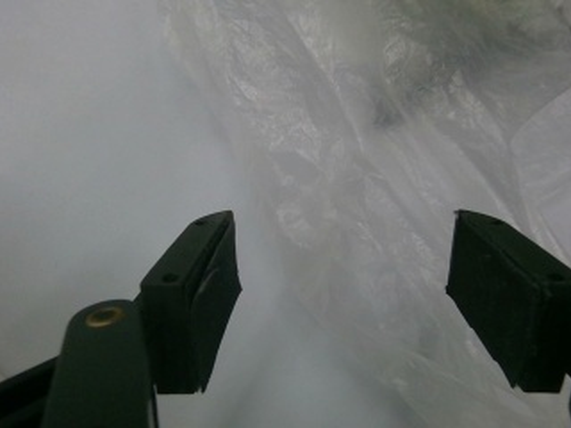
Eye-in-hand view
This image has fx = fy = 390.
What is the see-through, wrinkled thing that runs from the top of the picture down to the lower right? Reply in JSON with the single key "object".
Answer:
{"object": "clear plastic bag"}
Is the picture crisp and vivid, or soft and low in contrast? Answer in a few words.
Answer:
Soft and low in contrast
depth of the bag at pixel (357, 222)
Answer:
about 7.5 inches
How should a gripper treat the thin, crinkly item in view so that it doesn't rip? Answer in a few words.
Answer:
Pinch it gently, pull slowly
